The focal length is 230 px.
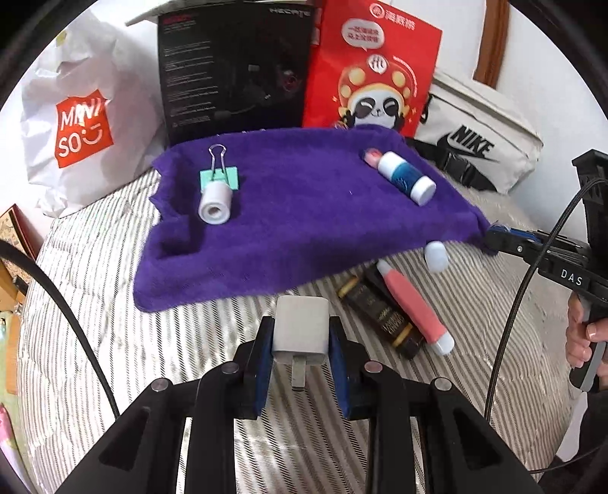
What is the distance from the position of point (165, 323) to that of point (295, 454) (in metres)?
0.13

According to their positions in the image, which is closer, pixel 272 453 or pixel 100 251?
pixel 272 453

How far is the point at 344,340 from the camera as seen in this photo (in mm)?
93

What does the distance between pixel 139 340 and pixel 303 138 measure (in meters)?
0.31

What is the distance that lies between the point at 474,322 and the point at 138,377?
0.936ft

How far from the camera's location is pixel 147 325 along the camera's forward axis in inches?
5.81

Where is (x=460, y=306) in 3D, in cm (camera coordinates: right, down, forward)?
(15.2, 4.1, 18.0)

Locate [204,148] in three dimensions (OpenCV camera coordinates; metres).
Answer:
(-0.123, -0.148, 0.256)

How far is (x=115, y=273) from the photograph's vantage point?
0.17 m

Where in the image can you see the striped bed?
(190, 342)

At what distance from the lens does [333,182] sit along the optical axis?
0.27 metres

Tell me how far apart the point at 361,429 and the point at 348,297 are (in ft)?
0.32

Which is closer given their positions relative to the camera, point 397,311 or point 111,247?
point 397,311

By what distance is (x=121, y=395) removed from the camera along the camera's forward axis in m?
0.11

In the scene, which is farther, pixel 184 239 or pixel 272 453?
pixel 184 239

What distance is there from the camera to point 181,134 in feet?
0.88

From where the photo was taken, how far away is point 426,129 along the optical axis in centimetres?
35.6

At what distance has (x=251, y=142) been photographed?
27.5 centimetres

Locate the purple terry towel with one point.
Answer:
(304, 228)
